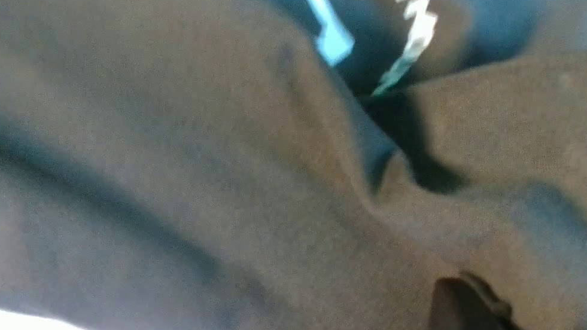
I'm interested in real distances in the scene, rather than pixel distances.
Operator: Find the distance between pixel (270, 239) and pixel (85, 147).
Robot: Around 2 inches.
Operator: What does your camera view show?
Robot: It shows a blurry close-up of folded, dark grey-brown fabric, with some pale marks near the top and a small dark object at the bottom edge.
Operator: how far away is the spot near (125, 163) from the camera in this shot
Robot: Around 5 inches.
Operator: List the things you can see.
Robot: Dark fabric, pale marks at the top, a small dark object at the bottom edge
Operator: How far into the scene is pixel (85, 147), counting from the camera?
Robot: Around 5 inches.
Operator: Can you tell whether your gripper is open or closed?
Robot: No, too little of the gripper is visible to tell whether it's open or closed.
